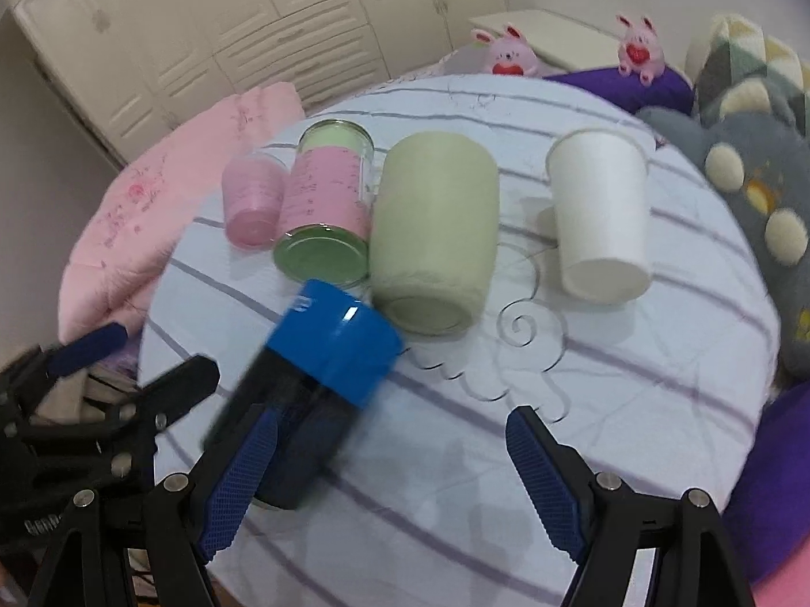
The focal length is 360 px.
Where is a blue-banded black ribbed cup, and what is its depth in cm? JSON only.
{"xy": [330, 351], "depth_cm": 15.7}
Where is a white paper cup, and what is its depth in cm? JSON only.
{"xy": [596, 169], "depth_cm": 15.8}
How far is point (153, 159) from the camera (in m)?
1.04
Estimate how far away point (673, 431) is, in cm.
13.5
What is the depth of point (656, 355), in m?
0.16
